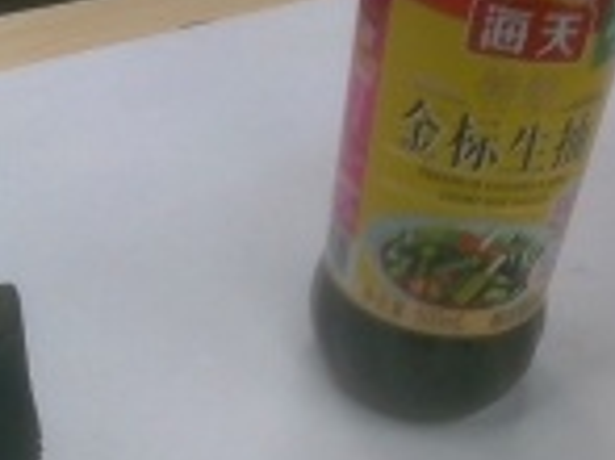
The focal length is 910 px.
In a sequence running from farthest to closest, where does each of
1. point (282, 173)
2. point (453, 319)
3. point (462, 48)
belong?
point (282, 173)
point (453, 319)
point (462, 48)

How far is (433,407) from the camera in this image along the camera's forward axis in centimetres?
24.0

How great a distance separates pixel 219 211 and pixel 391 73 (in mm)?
138

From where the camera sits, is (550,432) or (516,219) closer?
(516,219)

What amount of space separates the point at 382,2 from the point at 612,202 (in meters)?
0.200

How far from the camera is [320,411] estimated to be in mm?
249

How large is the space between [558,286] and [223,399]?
0.420 ft

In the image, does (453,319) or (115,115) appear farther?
(115,115)

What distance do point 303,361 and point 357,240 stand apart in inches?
2.14

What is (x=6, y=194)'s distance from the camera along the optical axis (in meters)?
0.319

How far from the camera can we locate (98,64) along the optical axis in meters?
0.412

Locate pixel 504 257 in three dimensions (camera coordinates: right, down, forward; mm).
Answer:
(47, 7, 216)

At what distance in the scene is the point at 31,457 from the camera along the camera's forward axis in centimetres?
9.0

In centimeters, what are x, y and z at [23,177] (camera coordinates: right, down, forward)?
(-10.1, -1.8, 32.9)

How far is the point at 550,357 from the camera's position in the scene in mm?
278

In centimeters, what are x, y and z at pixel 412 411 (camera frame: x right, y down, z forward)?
(2.8, 4.9, 24.3)

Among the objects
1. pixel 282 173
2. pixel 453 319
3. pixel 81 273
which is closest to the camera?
pixel 453 319

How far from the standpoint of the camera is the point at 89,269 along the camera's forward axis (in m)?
0.289

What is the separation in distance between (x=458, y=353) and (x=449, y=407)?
19 mm

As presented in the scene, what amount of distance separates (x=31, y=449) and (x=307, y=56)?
369mm

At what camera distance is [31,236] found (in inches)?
11.86

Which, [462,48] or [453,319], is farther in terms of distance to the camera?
[453,319]

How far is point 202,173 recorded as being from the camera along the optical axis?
344 millimetres
